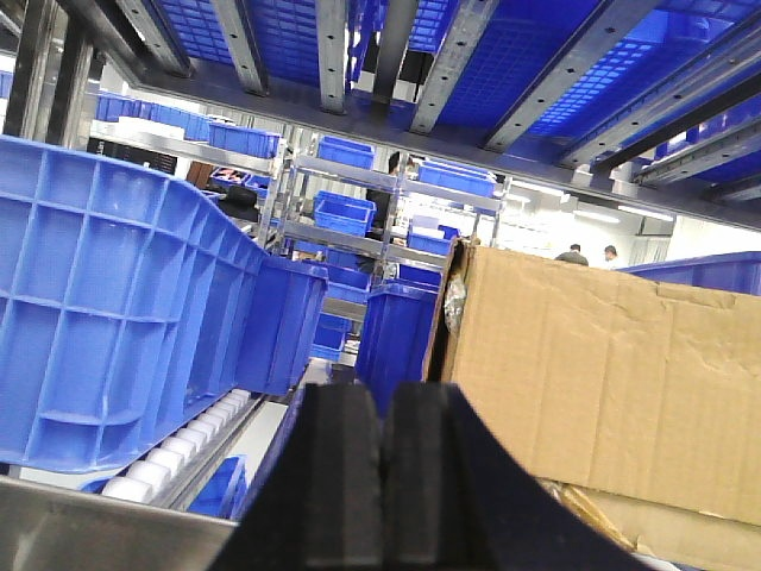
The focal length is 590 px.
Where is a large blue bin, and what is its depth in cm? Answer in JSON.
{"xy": [127, 276], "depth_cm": 31.2}
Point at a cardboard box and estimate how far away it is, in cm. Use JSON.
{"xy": [616, 381], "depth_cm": 43.0}
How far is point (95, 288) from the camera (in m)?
0.307
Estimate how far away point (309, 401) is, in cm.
10.2
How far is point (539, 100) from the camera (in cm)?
91.6
